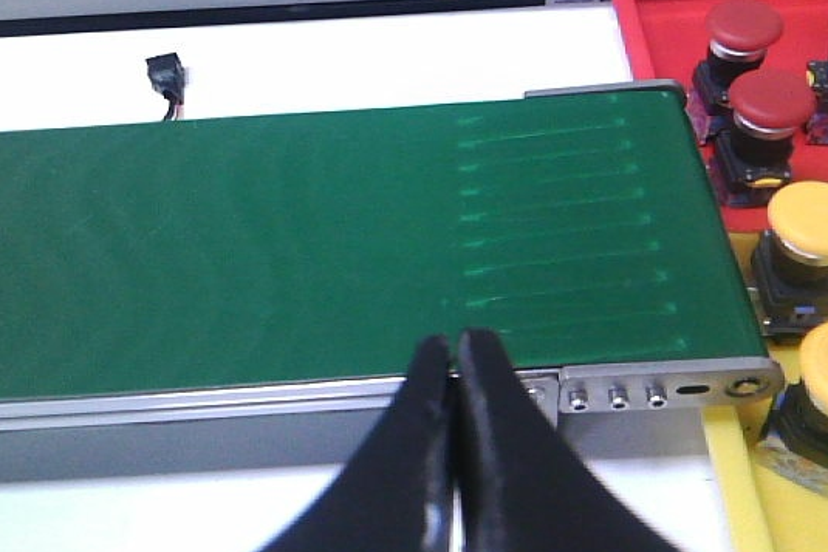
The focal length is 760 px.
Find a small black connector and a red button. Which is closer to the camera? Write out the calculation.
Small black connector: at (167, 74), depth ≈ 49.8 cm
Red button: at (745, 25), depth ≈ 39.2 cm
Depths: 39.2 < 49.8
Closer to the camera: red button
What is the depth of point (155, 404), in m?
0.284
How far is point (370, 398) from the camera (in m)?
0.282
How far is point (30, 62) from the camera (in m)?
0.541
